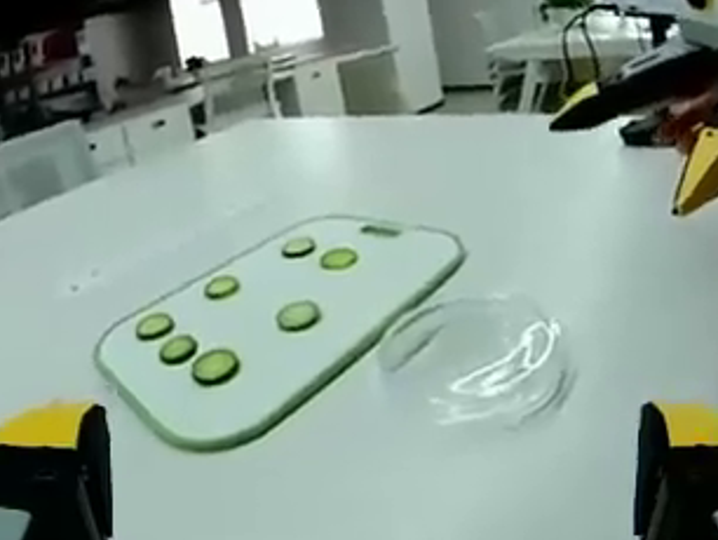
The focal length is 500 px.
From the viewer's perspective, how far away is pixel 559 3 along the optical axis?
2.368 m

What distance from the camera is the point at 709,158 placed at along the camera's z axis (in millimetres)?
212

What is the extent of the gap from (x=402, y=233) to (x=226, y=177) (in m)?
0.433

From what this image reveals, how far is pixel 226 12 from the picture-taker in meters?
5.285

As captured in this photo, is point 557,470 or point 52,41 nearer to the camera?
point 557,470

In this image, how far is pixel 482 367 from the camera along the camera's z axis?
287 mm

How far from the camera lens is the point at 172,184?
0.832 metres

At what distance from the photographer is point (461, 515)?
0.661 feet

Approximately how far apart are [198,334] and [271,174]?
42.7 cm

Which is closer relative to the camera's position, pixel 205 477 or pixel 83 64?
pixel 205 477

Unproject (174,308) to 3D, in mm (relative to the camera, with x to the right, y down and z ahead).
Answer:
(-157, 38, 407)

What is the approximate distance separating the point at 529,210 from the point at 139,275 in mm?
405

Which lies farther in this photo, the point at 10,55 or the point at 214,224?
the point at 10,55

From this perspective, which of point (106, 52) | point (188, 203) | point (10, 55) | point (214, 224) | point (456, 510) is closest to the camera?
point (456, 510)

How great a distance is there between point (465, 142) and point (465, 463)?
56.8cm

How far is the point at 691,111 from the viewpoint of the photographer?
11.11 inches

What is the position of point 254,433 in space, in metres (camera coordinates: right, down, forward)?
(-0.059, 0.095, 0.270)

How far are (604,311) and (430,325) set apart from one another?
0.118m

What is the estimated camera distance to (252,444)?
265 mm

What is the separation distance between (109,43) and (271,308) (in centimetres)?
598.6

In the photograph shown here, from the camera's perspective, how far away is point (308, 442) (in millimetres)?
261

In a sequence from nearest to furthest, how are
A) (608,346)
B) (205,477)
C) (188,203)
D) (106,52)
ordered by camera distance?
(205,477), (608,346), (188,203), (106,52)

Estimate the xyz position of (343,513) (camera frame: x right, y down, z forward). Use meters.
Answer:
(-0.008, 0.116, 0.215)
